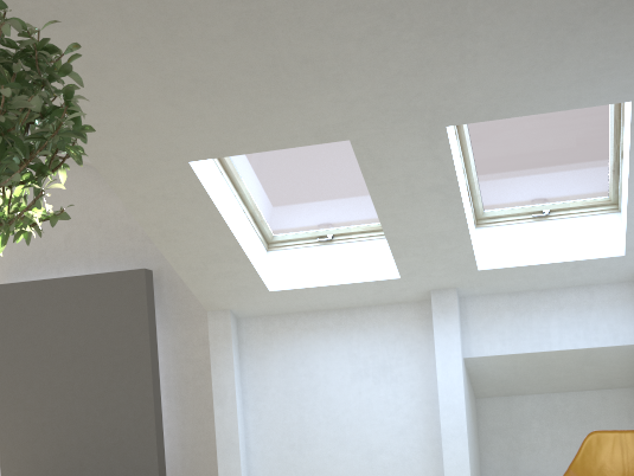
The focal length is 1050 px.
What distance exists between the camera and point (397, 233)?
7545 millimetres

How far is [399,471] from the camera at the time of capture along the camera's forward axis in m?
8.30

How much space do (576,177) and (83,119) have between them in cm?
345

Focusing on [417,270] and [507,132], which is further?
[417,270]

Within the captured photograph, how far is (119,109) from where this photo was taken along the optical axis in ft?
20.8

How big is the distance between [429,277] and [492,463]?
1.96m

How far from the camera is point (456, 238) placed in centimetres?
759

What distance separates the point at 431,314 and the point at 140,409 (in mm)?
2886

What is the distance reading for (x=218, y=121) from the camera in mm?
6424

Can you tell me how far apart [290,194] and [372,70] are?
1998mm

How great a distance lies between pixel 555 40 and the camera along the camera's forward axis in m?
5.78

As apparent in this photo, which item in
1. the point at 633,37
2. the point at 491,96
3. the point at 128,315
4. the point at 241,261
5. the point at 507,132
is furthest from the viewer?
the point at 128,315

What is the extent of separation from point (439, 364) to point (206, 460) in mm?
2632

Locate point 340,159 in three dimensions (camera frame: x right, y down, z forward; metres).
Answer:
(0.16, -0.54, 7.44)

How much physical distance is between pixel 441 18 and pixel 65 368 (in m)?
5.53

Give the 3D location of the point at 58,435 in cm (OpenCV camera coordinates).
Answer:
(-241, 183, 960)

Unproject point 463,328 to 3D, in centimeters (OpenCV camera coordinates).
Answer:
(116, 72, 835)

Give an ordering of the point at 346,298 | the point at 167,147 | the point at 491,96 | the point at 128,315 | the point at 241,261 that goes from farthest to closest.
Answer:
the point at 128,315, the point at 346,298, the point at 241,261, the point at 167,147, the point at 491,96

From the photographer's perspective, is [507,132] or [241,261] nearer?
[507,132]

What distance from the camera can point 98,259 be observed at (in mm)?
10080

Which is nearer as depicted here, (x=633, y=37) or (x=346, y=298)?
(x=633, y=37)

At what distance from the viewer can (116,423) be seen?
9481 mm

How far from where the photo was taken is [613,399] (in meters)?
8.82
